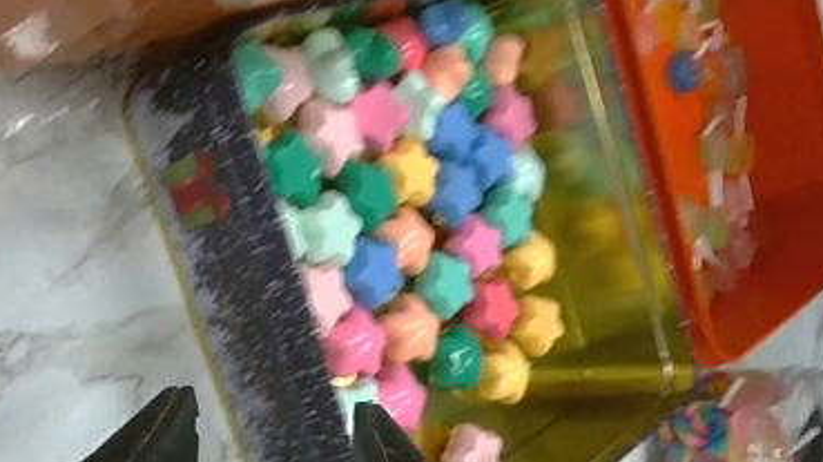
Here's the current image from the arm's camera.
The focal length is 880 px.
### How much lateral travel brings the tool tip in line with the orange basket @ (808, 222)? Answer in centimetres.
right: 27.3 cm

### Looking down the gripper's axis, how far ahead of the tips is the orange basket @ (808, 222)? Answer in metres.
0.251 m

